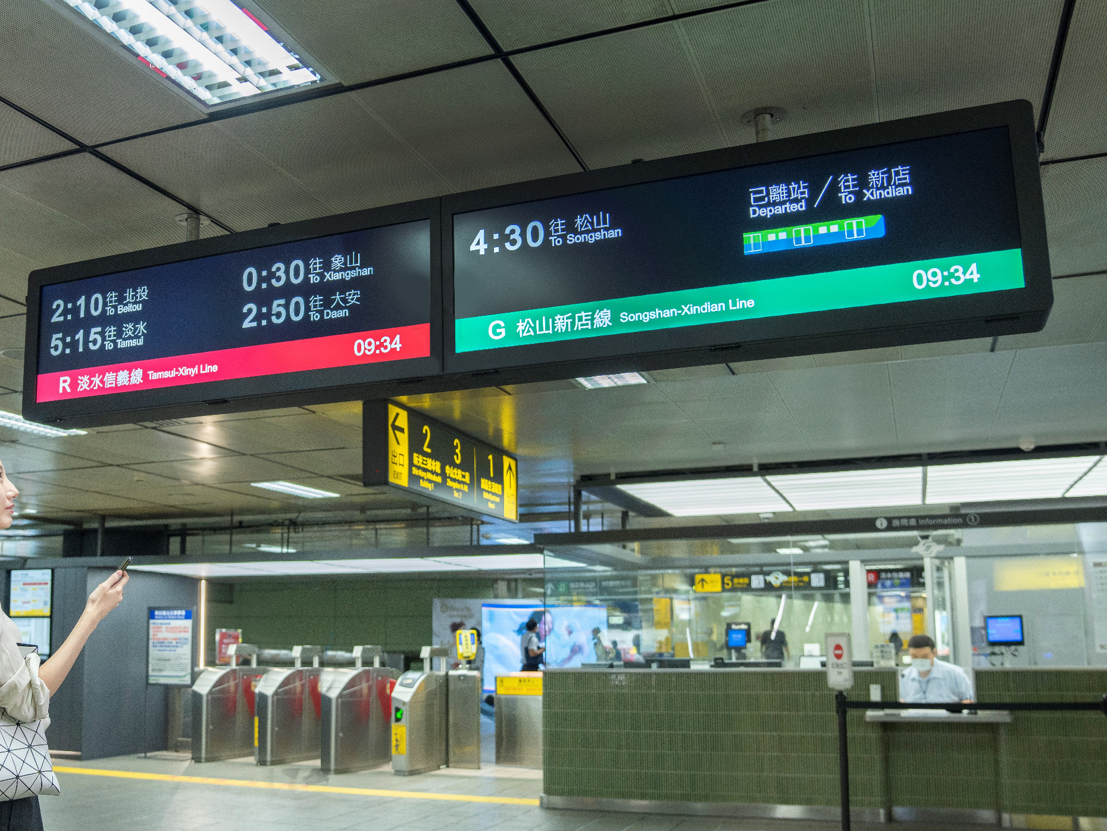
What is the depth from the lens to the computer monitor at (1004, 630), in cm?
794.1
